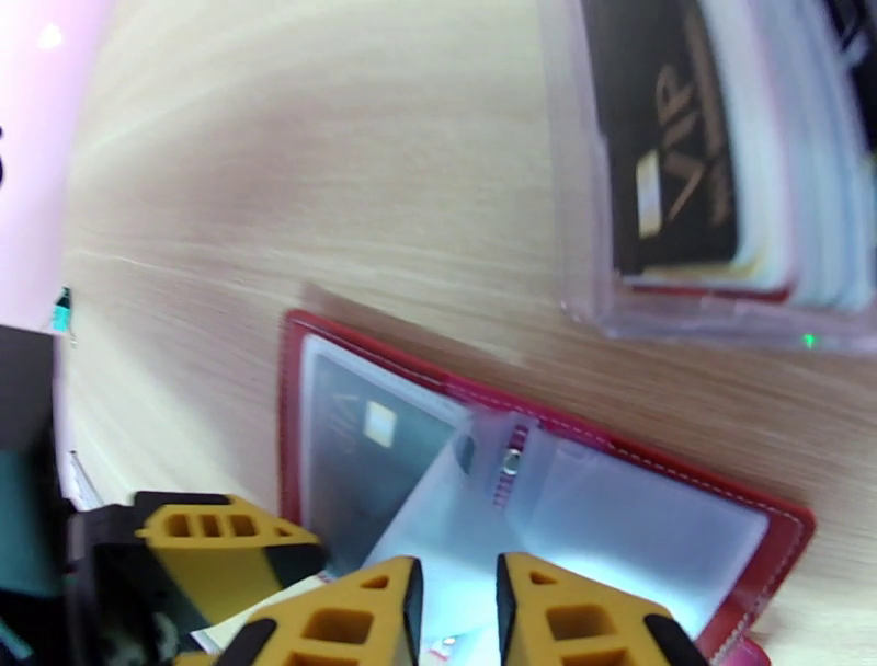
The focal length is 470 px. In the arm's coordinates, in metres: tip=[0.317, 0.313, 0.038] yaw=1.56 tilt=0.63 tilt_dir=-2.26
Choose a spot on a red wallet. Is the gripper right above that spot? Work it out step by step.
Red wallet: at (789, 524)
Going straight down, the gripper lands at: (512, 524)
Gap right in the image: about 0.072 m
Gap up in the image: about 0.007 m
Image right, in the arm's axes = (cos(yaw), sin(yaw)) = (cos(1.56), sin(1.56)) = (0.011, 1.000)
Image up, in the arm's axes = (-sin(yaw), cos(yaw)) = (-1.000, 0.011)
Move = gap right * image right + gap up * image up = 0.072 * (0.011, 1.000) + 0.007 * (-1.000, 0.011) = (-0.006, 0.072) m
Target = tip + move = (0.317, 0.313) + (-0.006, 0.072) = (0.311, 0.385) m
Length of the move = sqrt((-0.006)^2 + 0.072^2) = 0.072 m
Lined up (within 0.02 m)? 0.072 >= 0.02, so no
